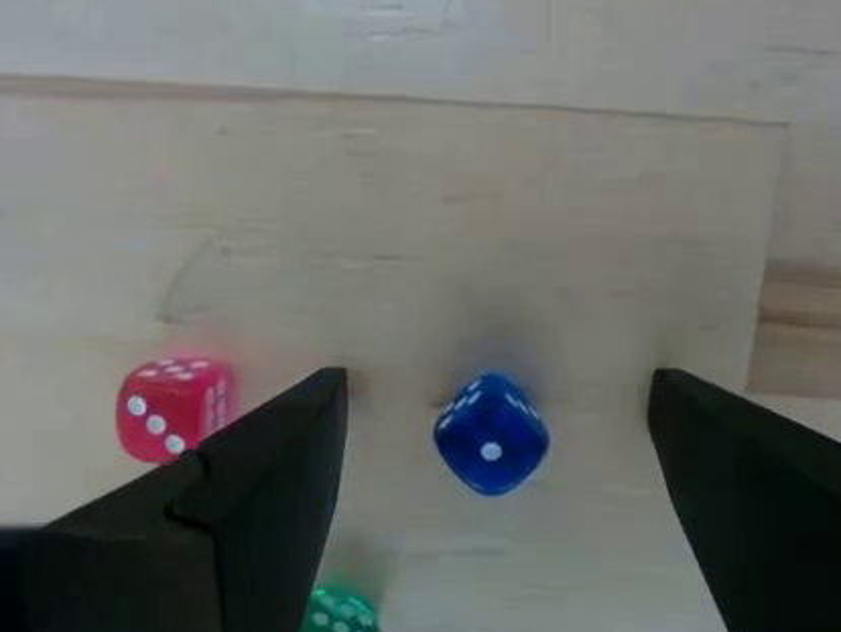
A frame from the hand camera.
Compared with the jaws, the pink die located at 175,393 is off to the left.
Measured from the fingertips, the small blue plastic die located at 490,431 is 1cm away.
